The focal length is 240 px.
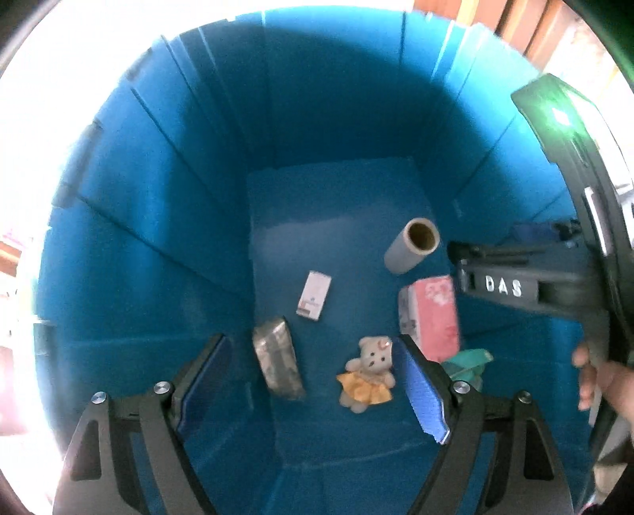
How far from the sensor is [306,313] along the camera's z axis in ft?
1.05

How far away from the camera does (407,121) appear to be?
1.092ft

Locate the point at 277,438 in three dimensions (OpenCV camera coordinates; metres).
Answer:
(-0.054, 0.248, 0.296)

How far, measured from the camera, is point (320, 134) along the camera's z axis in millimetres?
353

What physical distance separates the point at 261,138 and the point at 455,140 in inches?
11.71

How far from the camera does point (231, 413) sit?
20.9 centimetres

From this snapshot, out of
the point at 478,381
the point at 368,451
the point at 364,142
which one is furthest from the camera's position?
the point at 364,142

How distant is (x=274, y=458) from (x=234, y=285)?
9.97 inches

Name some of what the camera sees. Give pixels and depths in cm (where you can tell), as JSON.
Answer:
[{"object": "deep blue bin", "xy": [167, 222], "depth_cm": 17.0}, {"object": "cardboard tube", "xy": [412, 246]}, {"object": "pink tissue pack", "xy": [434, 317], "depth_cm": 26.4}, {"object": "small white box", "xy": [314, 295], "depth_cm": 32.6}, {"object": "yellow dress", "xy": [369, 374], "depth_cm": 29.7}, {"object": "silvery packet", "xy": [278, 363], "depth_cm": 27.8}]

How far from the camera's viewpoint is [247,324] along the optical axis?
0.30 metres

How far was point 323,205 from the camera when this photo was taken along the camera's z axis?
15.27 inches

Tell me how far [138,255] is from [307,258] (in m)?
0.26

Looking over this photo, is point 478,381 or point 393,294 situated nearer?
point 478,381

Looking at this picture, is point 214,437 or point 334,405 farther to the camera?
point 334,405

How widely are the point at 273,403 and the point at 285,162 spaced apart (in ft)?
1.29

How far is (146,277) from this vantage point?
0.14 m

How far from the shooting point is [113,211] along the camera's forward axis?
0.11 m

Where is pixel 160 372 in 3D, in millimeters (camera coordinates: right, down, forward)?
(-103, 70, 131)
